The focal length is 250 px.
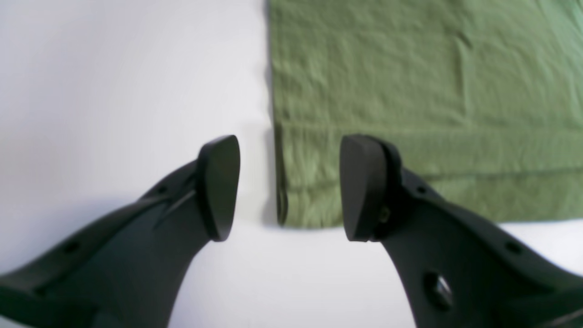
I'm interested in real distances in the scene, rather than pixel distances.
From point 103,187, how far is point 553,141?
1.331 ft

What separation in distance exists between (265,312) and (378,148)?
15.3 centimetres

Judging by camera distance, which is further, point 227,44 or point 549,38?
point 549,38

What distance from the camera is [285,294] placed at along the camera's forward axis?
0.181 metres

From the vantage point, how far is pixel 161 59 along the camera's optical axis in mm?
222

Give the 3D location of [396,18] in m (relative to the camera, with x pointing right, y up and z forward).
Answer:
(0.105, 0.154, 0.257)

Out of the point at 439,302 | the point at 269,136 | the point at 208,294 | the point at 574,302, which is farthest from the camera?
the point at 269,136

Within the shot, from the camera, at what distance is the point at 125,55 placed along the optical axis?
0.220 meters

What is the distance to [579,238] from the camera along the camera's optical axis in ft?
0.709

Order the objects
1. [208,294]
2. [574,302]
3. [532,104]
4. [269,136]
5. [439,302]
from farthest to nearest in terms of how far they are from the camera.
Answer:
1. [532,104]
2. [269,136]
3. [208,294]
4. [439,302]
5. [574,302]

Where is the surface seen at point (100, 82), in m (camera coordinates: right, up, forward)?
(-0.168, 0.072, 0.211)

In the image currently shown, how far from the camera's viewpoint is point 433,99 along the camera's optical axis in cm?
23.6

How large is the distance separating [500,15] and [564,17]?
0.095m

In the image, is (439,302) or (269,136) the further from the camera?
(269,136)

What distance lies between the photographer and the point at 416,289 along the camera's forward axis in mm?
77

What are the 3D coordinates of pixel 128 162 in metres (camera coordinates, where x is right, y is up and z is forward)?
(-0.133, 0.003, 0.195)

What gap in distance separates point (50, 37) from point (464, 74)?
396 mm

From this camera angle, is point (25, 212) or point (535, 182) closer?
point (25, 212)

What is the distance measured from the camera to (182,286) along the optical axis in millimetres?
176

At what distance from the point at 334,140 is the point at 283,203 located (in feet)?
0.227

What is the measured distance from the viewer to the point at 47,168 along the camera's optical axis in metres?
0.190

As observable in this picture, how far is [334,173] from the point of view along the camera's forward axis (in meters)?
0.204

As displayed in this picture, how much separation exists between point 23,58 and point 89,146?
0.357 ft
